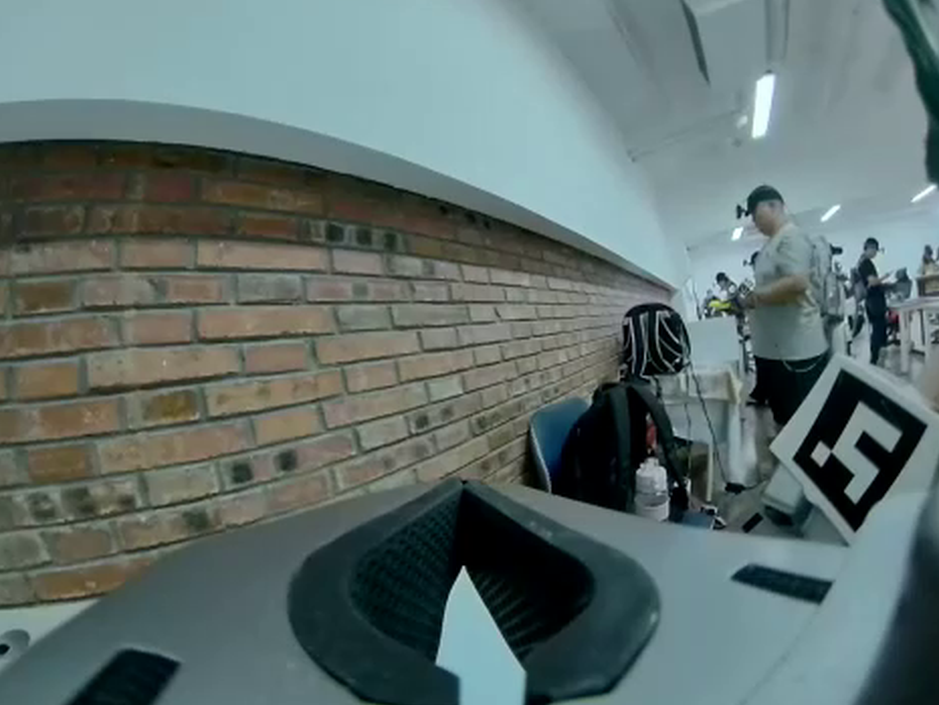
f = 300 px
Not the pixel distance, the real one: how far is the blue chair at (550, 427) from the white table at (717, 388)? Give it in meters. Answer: Roughly 1.120 m.
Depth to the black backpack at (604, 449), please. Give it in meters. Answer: It's roughly 0.728 m from the lens.
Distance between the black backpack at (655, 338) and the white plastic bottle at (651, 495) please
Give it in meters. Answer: Roughly 1.048 m in a straight line.
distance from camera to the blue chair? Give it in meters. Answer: It's about 0.922 m away.
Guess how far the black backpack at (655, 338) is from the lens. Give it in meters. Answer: Its depth is about 1.388 m.
